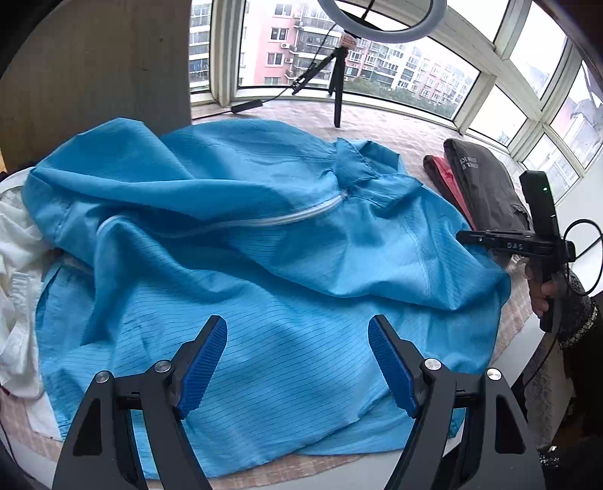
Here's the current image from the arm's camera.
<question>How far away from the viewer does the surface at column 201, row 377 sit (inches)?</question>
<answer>It's roughly 2.9 in from the lens.</answer>
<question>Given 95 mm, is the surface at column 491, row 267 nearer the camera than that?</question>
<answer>No.</answer>
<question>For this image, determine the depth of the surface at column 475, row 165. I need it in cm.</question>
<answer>32.0 cm or so.</answer>
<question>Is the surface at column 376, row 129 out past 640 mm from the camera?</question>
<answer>No.</answer>
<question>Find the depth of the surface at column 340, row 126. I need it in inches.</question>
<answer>It's about 18.1 in away.</answer>
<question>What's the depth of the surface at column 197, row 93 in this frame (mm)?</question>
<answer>It's roughly 425 mm from the lens.</answer>
